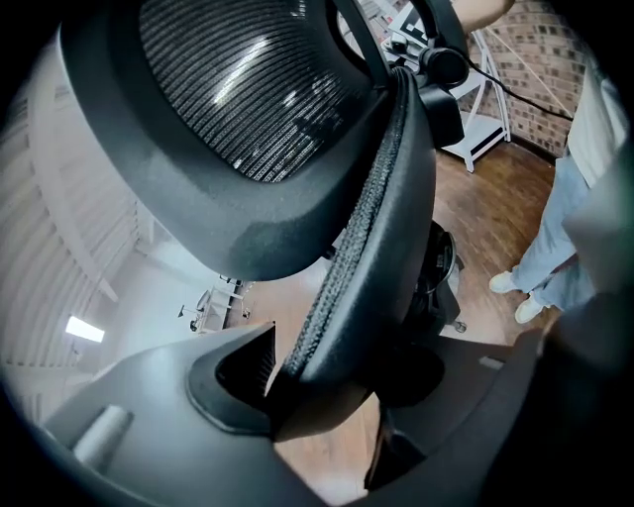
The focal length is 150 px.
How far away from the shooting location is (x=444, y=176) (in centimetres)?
103.4

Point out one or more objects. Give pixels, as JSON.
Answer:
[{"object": "backrest", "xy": [367, 228]}]

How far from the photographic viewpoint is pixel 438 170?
1.102 metres

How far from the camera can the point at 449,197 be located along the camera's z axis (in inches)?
37.35
